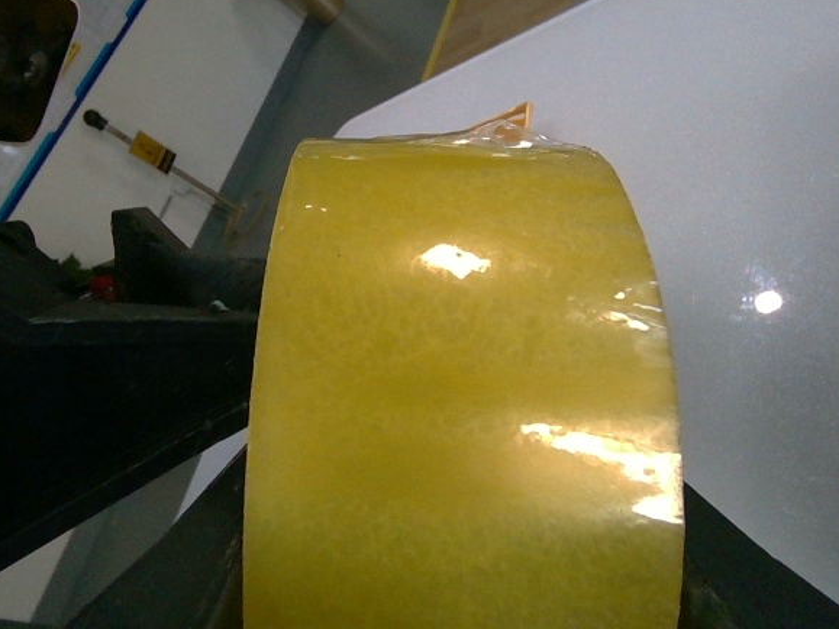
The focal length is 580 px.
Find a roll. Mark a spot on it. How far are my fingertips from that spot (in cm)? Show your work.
Where the fingertips would meet: at (433, 418), depth ≈ 10.0 cm
Roll: at (461, 413), depth ≈ 6.4 cm
Forward = object depth − fingertip depth = 6.4 − 10.0 = -3.6 cm
Right of the fingertips ≈ 0.0 cm
Down from the fingertips ≈ -0.9 cm
Total distance = √(forward² + right² + down²) = √((-3.6)² + 0.0² + (-0.9)²) = 3.7 cm
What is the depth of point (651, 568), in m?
0.061
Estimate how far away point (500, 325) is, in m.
0.066
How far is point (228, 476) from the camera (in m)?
0.076
